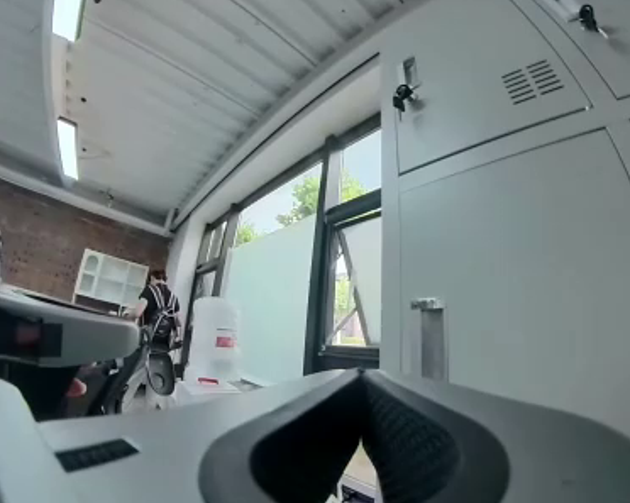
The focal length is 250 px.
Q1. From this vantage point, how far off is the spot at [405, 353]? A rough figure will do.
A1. 0.3 m

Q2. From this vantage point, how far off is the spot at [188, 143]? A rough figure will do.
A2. 2.6 m

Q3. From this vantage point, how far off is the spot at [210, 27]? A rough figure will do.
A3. 1.4 m

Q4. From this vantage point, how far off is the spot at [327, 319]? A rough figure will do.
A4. 1.5 m

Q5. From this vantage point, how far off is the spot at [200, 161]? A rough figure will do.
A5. 2.9 m

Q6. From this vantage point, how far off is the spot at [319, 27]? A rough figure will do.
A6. 1.3 m

